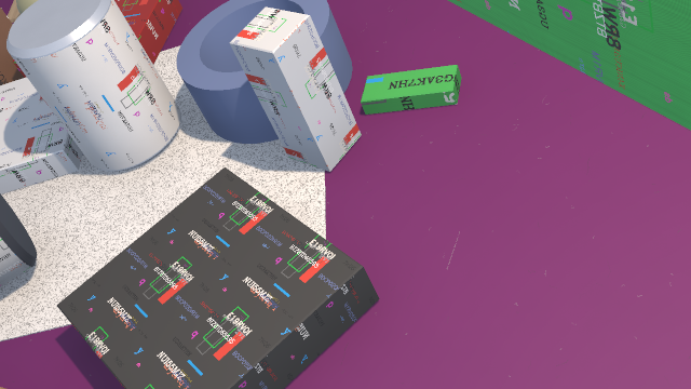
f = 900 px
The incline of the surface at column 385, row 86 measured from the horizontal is 0°.
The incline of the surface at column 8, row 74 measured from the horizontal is 90°.
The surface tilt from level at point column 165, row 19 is 90°.
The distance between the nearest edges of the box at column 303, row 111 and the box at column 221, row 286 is 3.9 centimeters.
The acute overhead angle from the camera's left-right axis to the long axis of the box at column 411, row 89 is 12°.
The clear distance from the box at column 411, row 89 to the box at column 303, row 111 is 1.7 centimeters.
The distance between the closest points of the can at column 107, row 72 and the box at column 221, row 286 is 9.0 centimeters.
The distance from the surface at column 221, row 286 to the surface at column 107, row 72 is 18.0 centimeters.
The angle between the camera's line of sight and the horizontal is 42°.
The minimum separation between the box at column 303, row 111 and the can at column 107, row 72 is 9.9 centimeters.
